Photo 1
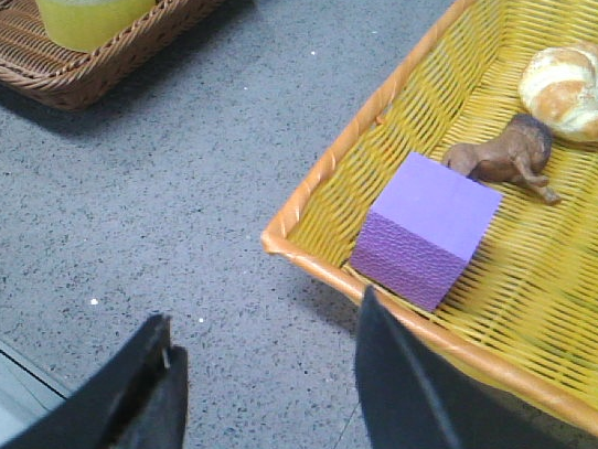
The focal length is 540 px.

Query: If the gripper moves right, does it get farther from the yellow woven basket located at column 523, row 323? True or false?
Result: false
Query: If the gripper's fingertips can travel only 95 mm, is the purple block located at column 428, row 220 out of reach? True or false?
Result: true
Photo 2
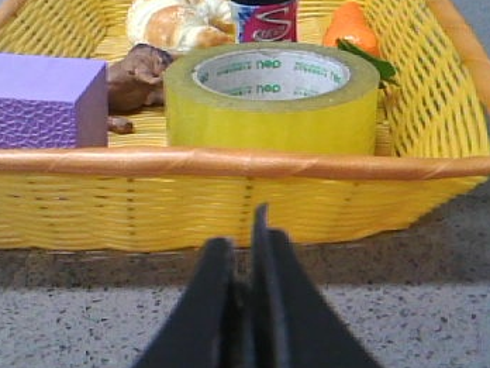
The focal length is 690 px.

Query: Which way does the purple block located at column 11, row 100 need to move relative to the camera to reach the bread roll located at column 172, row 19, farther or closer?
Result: farther
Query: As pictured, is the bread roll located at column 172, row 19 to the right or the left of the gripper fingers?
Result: left
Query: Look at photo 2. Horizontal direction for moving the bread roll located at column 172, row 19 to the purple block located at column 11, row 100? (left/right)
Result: left
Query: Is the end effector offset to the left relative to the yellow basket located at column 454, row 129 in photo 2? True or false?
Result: true
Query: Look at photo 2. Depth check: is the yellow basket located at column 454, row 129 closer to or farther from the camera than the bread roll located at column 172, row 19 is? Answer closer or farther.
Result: closer
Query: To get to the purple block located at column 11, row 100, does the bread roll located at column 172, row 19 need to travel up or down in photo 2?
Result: down
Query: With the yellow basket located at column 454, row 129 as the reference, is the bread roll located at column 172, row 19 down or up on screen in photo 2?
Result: up
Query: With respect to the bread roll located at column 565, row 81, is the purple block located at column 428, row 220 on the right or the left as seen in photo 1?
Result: left
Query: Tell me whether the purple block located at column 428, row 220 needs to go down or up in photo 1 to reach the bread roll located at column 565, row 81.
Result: up
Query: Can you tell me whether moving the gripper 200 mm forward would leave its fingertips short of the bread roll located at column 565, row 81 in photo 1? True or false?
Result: true
